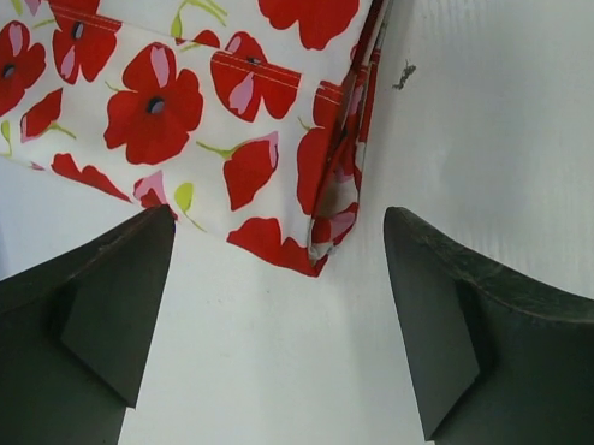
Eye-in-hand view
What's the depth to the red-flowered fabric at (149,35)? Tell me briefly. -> It's 23 cm away.
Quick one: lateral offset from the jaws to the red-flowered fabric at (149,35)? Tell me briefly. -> 6 cm to the left or so.
